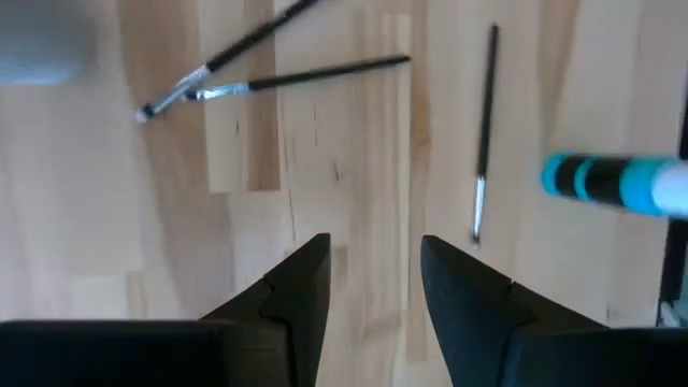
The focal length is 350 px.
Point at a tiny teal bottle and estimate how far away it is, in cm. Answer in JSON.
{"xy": [613, 184], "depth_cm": 20.4}
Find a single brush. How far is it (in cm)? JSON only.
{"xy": [483, 128], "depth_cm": 24.6}
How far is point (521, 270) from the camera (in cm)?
26.9
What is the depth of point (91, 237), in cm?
21.2
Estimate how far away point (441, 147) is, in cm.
24.4
